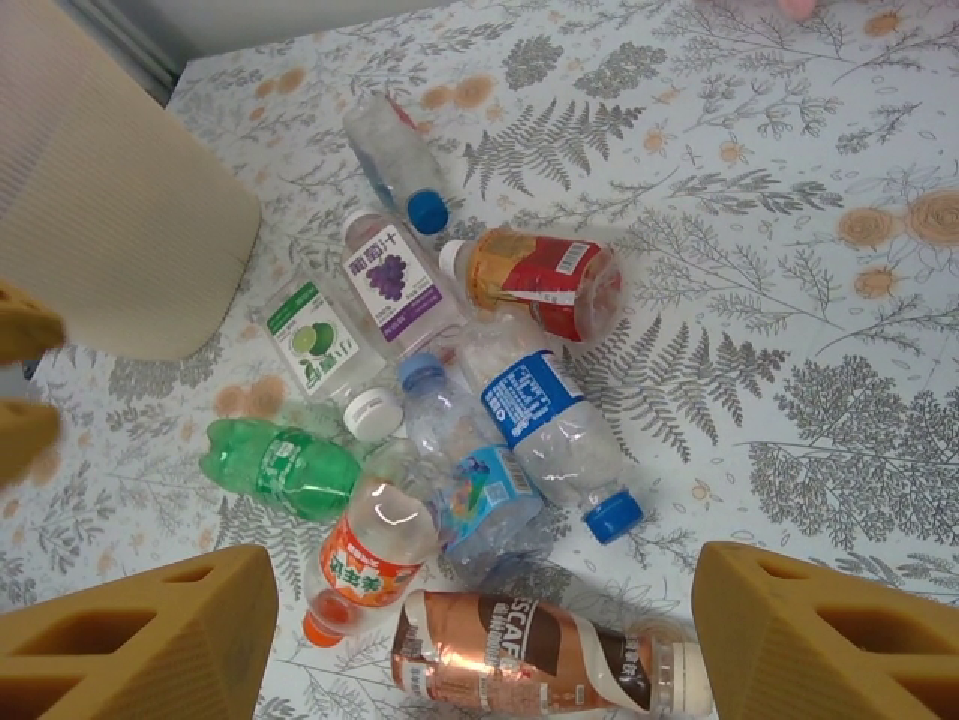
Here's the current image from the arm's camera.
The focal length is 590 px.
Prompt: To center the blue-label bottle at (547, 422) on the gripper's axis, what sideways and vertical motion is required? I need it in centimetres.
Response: 3.8 centimetres right, then 11.2 centimetres down

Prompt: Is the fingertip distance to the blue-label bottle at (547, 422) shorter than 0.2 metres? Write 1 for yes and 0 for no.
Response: 0

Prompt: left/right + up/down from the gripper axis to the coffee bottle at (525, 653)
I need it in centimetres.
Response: 2.2 centimetres right, then 19.2 centimetres down

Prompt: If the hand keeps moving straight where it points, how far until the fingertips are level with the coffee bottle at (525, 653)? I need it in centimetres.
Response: about 13.1 centimetres

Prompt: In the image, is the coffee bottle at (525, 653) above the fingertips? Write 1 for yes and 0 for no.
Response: 0

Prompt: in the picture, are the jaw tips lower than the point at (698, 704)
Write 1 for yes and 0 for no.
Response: 0

